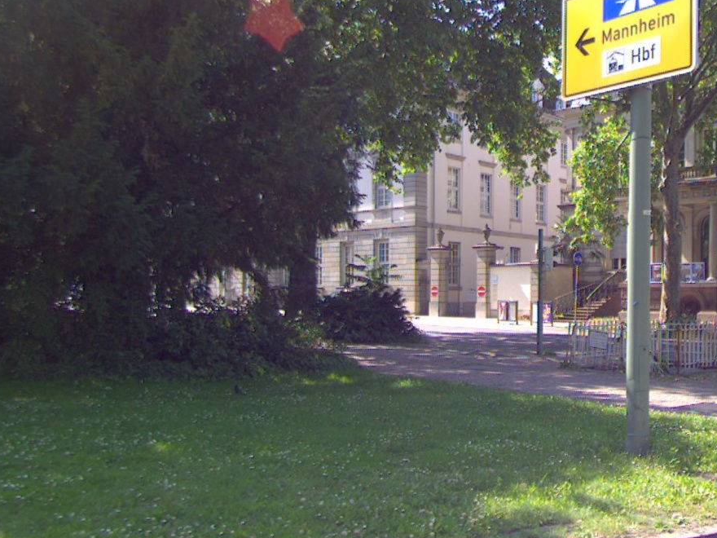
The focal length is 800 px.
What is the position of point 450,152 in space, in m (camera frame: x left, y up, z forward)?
(-6.13, 7.26, 52.55)

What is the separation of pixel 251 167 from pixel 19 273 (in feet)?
11.8

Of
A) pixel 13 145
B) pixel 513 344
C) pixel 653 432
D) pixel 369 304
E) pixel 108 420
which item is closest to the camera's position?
pixel 653 432

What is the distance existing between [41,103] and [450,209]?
1648 inches

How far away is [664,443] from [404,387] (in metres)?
4.86

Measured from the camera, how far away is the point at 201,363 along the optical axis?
496 inches

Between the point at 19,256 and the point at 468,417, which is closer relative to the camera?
the point at 468,417

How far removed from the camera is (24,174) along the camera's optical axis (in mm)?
10613

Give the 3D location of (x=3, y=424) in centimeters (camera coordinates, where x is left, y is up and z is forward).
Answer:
(327, -141, 816)

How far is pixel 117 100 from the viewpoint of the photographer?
11.1 meters

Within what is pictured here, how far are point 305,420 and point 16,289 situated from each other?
506 centimetres

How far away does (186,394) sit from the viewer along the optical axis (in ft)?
32.8

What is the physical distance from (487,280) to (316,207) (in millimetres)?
33415

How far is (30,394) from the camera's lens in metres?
9.86

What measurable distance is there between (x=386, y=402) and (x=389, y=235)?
41704mm

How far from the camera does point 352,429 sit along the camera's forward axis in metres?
7.94

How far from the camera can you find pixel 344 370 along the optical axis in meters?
13.1

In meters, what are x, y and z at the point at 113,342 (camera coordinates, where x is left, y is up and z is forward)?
(3.50, -1.06, 12.47)

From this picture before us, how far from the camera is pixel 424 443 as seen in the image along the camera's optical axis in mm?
7160

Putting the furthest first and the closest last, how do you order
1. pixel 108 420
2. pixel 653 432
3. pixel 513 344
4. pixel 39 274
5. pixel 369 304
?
pixel 369 304 → pixel 513 344 → pixel 39 274 → pixel 108 420 → pixel 653 432

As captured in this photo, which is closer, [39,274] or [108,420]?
[108,420]

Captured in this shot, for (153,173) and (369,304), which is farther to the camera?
(369,304)

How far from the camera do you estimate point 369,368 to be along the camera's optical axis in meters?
13.4
